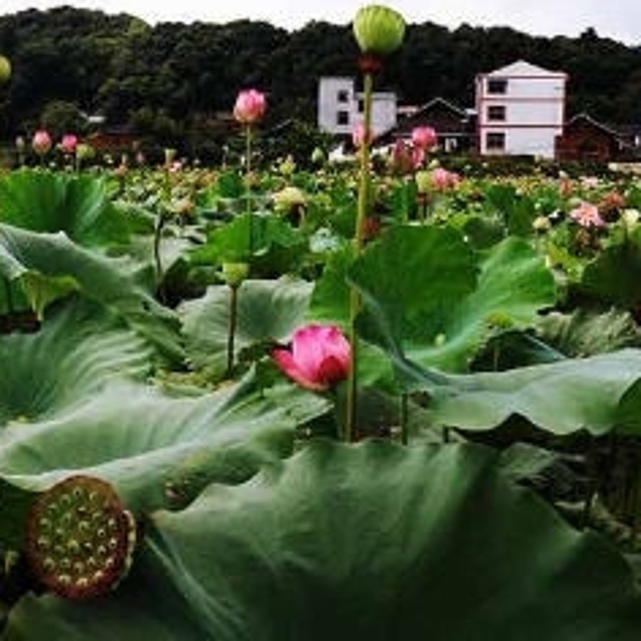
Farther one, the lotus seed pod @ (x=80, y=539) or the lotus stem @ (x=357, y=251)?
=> I think the lotus stem.
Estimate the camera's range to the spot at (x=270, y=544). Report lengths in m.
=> 1.78 m, roughly.
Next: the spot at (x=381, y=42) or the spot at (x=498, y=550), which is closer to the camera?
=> The spot at (x=498, y=550).
